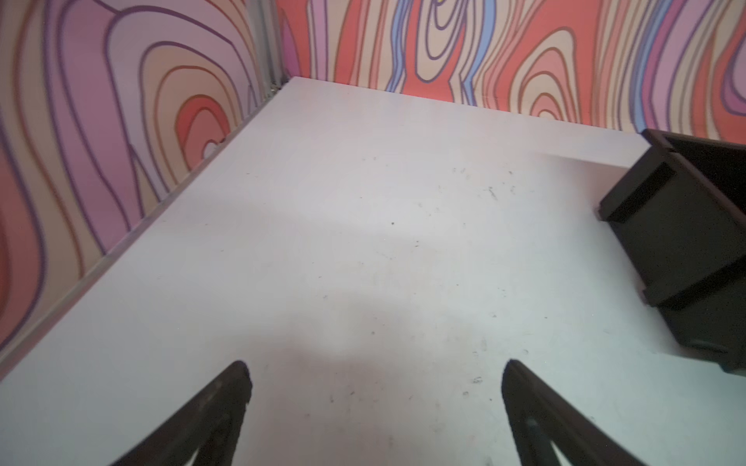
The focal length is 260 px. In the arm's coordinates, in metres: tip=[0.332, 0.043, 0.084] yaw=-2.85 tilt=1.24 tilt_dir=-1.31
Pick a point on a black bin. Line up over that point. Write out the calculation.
Black bin: pixel (672, 209)
Where the gripper would land: (360, 424)
Offset right in the image: about 0.243 m
Offset up in the image: about 0.125 m
Image right, in the arm's axes = (cos(yaw), sin(yaw)) = (cos(-2.85), sin(-2.85)) = (-0.958, -0.287)
Image up, in the arm's axes = (-sin(yaw), cos(yaw)) = (0.287, -0.958)
Move = offset right * image right + offset up * image up = 0.243 * (-0.958, -0.287) + 0.125 * (0.287, -0.958) = (-0.197, -0.189) m
Target = tip + move = (0.332, 0.043) + (-0.197, -0.189) = (0.135, -0.146) m
Distance to move = sqrt((-0.197)^2 + (-0.189)^2) = 0.273 m
Lined up before the move (within 0.02 m)? 0.273 >= 0.02, so no
